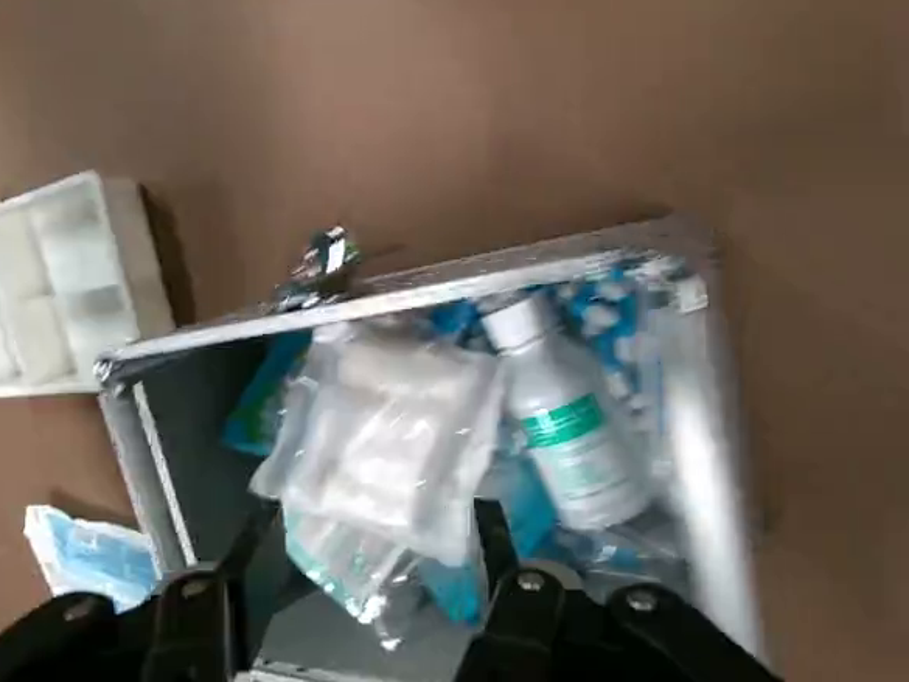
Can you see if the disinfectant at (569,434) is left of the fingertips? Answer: No
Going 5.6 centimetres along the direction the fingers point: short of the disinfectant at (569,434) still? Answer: Yes
